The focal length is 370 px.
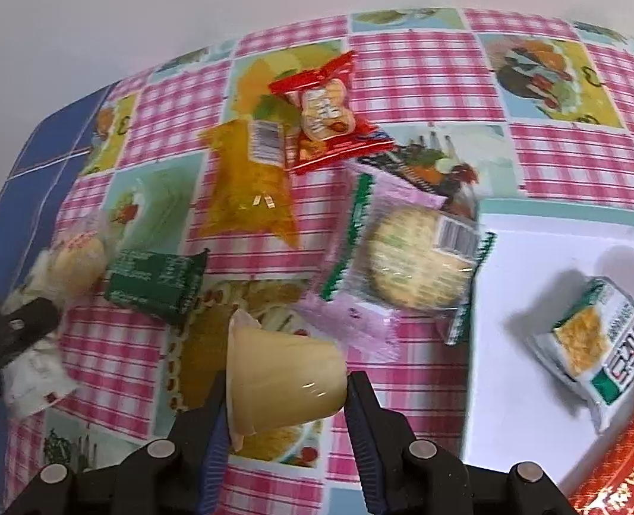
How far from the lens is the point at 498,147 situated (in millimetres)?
235

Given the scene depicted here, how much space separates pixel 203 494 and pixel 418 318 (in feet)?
0.53

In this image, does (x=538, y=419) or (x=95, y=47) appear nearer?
(x=538, y=419)

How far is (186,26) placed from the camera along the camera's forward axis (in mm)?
363

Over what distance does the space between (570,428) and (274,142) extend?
9.95 inches

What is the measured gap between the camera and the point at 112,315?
25.7 centimetres

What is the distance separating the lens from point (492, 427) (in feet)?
0.53

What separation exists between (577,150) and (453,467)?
260 mm

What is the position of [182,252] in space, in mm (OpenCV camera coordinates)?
(-102, -5, 265)

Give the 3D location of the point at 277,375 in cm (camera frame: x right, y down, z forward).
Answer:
(-1.1, 3.4, 10.0)

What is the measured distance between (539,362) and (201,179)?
0.28 metres

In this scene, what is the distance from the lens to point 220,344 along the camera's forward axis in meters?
0.22

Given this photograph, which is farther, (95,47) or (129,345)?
(95,47)

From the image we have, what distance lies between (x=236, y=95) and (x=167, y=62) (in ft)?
0.56

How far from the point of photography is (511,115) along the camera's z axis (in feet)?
0.80

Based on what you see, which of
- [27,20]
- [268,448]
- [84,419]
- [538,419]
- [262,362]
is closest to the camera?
[262,362]

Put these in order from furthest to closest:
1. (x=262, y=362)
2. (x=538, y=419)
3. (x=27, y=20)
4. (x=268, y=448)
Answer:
(x=27, y=20) → (x=268, y=448) → (x=538, y=419) → (x=262, y=362)

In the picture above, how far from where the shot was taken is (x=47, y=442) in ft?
0.72

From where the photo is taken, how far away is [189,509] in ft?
0.18

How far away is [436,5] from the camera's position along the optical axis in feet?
1.02

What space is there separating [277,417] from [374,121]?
236 mm

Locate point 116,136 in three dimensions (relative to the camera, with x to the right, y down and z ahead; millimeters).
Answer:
(-230, -146, 366)

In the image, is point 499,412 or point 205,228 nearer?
point 499,412
